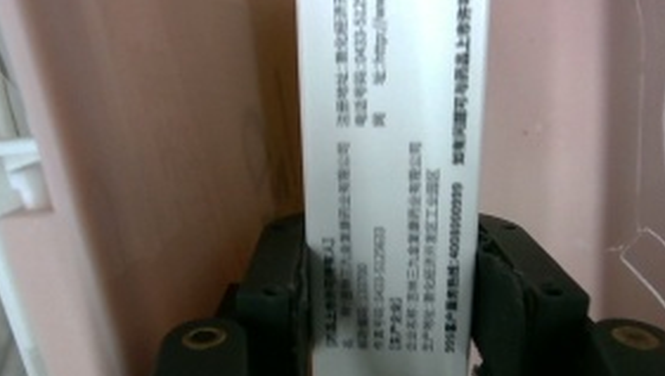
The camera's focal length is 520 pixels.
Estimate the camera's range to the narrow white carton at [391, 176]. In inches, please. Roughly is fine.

Measured from the camera, the narrow white carton at [391, 176] is 3 inches away.

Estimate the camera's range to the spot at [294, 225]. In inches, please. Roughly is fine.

Measured from the camera, the spot at [294, 225] is 4 inches away.

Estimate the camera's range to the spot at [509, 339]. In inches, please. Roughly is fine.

Measured from the camera, the spot at [509, 339] is 3 inches away.

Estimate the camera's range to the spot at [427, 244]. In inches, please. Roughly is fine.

Measured from the camera, the spot at [427, 244] is 3 inches away.

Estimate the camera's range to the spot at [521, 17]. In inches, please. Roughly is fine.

Measured from the camera, the spot at [521, 17] is 6 inches away.

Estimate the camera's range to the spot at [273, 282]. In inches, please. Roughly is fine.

Measured from the camera, the spot at [273, 282] is 3 inches away.

